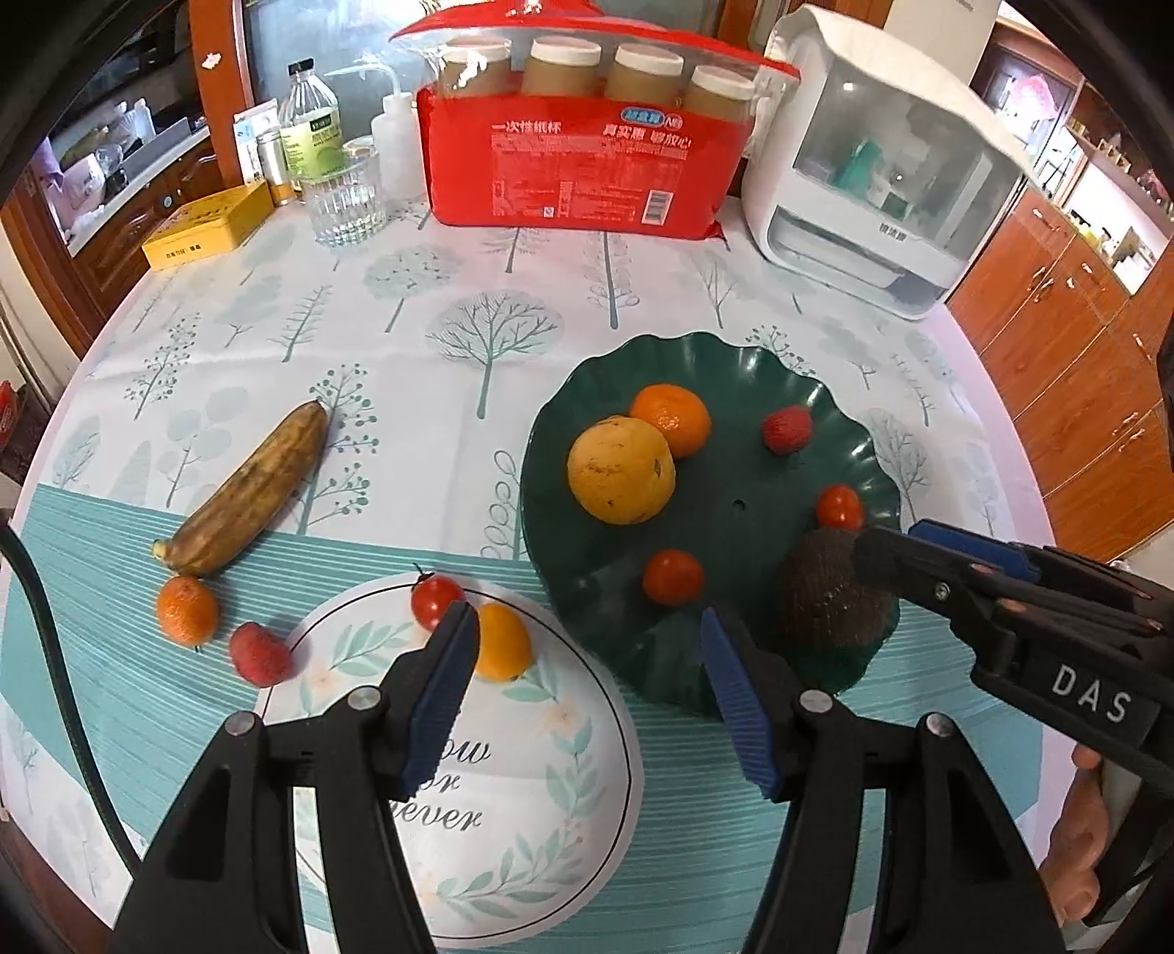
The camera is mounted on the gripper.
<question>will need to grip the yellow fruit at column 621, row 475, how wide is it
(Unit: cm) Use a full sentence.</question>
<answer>From the image, the width of the yellow fruit at column 621, row 475 is estimated at 5.2cm.</answer>
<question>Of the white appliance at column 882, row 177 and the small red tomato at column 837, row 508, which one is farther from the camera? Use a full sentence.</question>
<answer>Checking the small red tomato at column 837, row 508 against the white appliance at column 882, row 177, the farther from the camera turns out to be the white appliance.</answer>
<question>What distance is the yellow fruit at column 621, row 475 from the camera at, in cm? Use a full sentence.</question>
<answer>The camera sees the yellow fruit at column 621, row 475 at a depth of 20.4cm.</answer>
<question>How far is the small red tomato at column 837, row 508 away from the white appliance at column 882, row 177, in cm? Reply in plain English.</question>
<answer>Straight-line distance, the small red tomato at column 837, row 508 to the white appliance at column 882, row 177: 34.6cm.</answer>
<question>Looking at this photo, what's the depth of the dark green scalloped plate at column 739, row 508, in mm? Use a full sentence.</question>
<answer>Looking through the camera, the dark green scalloped plate at column 739, row 508 is about 255mm away.</answer>
